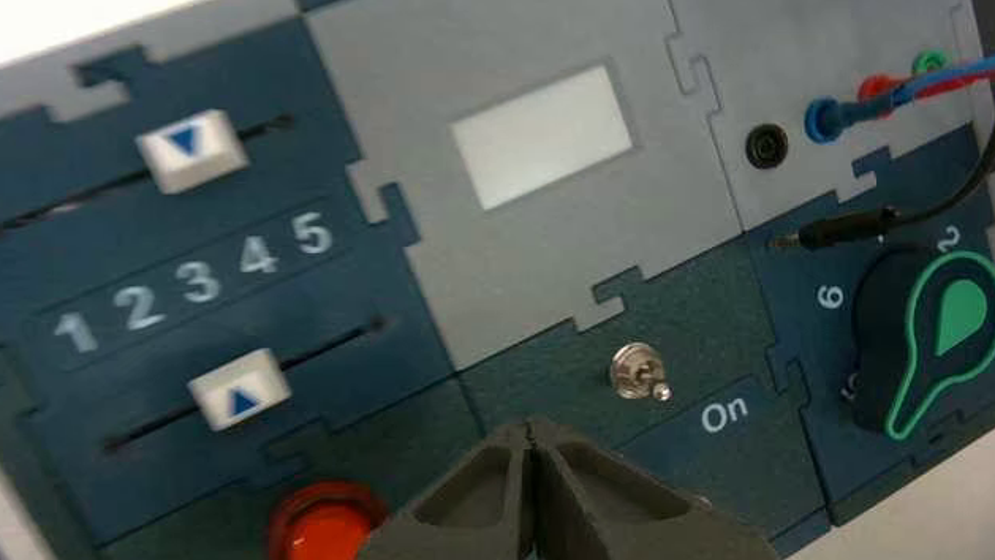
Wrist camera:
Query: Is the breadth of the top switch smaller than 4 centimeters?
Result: yep
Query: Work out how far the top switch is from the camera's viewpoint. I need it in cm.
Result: 20.4 centimeters
